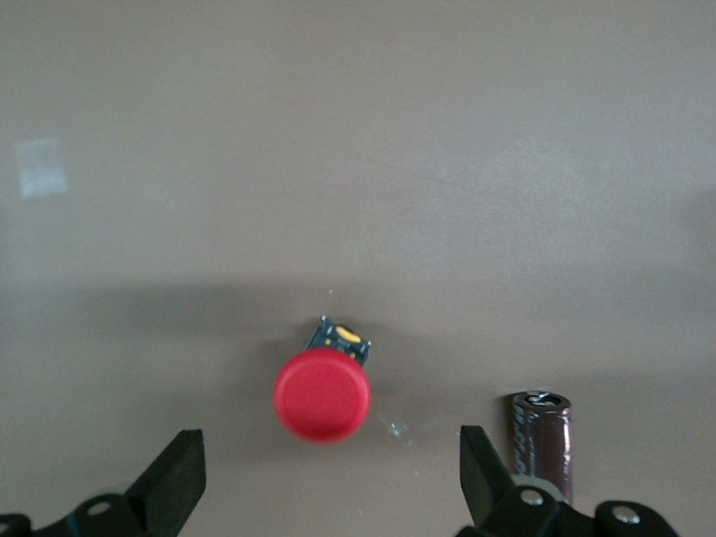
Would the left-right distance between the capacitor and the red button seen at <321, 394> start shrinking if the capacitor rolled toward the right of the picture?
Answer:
no
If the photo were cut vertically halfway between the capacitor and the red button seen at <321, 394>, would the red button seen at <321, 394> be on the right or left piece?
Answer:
left
